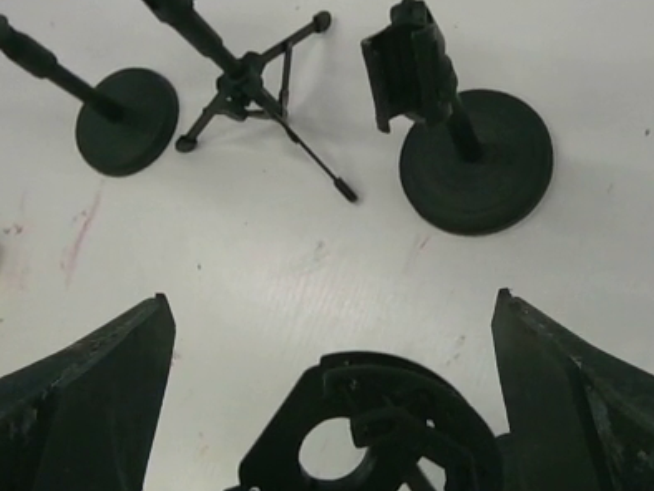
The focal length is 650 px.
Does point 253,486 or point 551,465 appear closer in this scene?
point 551,465

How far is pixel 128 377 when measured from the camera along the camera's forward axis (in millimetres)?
121

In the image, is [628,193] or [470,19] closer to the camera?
[628,193]

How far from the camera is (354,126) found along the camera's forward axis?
54.3 centimetres

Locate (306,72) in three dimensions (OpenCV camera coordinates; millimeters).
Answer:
(-18, -154, 576)

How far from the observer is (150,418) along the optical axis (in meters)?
0.134

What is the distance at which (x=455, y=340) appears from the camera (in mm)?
465

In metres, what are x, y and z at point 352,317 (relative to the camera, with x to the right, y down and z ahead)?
(0.020, 0.055, 0.499)

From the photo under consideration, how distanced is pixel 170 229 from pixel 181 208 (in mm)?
22

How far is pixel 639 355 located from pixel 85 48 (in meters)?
0.602

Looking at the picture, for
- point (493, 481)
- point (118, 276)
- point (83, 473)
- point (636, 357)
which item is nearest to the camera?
point (83, 473)

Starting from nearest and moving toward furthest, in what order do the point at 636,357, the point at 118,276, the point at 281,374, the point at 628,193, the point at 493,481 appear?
1. the point at 493,481
2. the point at 636,357
3. the point at 628,193
4. the point at 281,374
5. the point at 118,276

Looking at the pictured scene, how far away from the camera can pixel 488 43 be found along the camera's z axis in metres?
0.517

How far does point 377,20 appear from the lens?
0.562m

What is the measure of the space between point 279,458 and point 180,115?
0.425 meters

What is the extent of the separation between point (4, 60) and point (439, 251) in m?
0.550

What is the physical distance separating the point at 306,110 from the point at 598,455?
0.504m

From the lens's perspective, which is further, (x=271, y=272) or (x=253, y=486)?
(x=271, y=272)

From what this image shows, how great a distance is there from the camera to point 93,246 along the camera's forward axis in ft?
2.010

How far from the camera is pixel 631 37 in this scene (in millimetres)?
473

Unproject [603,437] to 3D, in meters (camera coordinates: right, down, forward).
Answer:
(0.036, 0.025, 0.083)

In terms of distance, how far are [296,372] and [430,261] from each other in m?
0.133

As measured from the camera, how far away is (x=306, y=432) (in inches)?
10.43
